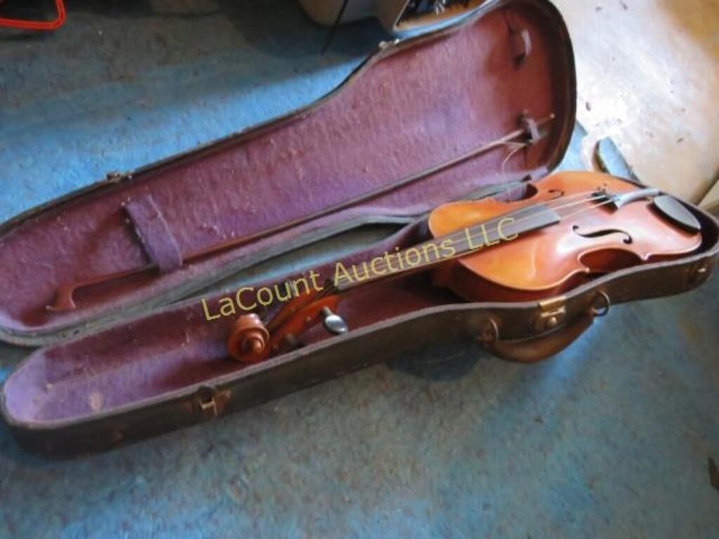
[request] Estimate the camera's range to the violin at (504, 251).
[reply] Somewhere near 4.0 ft.
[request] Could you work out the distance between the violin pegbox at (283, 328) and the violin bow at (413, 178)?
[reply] It's about 1.0 ft.
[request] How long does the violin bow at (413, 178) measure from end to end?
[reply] close to 2.2 ft
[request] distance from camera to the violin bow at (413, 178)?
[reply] Looks like 4.5 ft.
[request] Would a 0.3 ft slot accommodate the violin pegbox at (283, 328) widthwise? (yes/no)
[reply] Yes.
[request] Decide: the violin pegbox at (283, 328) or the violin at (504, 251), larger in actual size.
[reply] Probably the violin.
